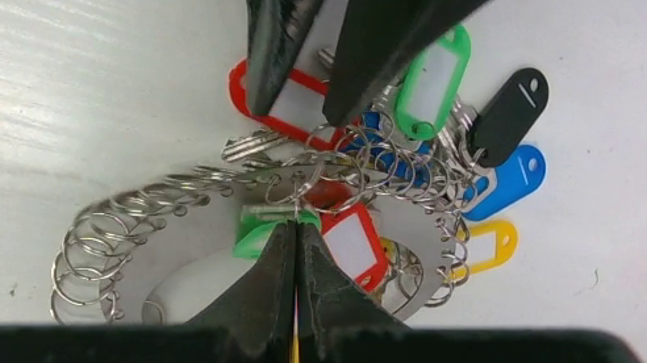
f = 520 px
distance camera to the black tag at pixel (497, 130): 8.3 inches
the black tag at pixel (497, 130) overall length: 1.6 inches
farther from lens, the blue tag at pixel (521, 174) or the red-tagged key at pixel (349, 233): the blue tag
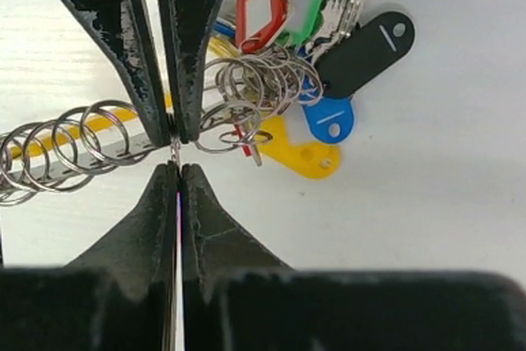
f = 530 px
distance camera to the black tag at pixel (382, 41): 8.9 inches
